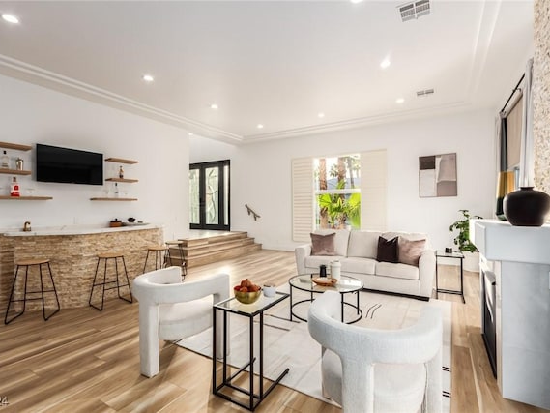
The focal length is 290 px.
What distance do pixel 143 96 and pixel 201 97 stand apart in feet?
3.37

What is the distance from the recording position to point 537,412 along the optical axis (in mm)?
1944

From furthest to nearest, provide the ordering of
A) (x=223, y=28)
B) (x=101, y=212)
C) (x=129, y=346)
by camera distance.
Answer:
(x=101, y=212), (x=223, y=28), (x=129, y=346)

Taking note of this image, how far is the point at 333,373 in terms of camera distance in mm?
1559

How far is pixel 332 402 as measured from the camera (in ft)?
6.42

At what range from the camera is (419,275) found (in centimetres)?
404

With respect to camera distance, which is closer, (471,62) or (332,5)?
(332,5)

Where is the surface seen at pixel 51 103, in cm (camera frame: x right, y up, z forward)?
(-370, 170, 471)

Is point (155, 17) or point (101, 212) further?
point (101, 212)

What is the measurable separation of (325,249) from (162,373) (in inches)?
125

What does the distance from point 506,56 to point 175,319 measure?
501 cm

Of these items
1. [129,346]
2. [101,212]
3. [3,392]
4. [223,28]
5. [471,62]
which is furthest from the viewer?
[101,212]

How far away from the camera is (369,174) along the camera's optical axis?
7.00m

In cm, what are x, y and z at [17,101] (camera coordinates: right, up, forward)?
(-392, 161, 431)

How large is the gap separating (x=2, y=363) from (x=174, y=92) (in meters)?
4.25

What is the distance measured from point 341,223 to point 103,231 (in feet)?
17.8

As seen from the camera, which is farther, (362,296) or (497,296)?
(362,296)

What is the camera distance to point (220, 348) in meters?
2.41

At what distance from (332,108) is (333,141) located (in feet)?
5.05

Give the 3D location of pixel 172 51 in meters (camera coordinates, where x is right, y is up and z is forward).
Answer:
(-1.31, 1.98, 3.70)

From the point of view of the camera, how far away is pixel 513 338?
2.04m

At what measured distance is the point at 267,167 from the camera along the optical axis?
849 centimetres

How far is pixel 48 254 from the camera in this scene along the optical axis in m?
3.64
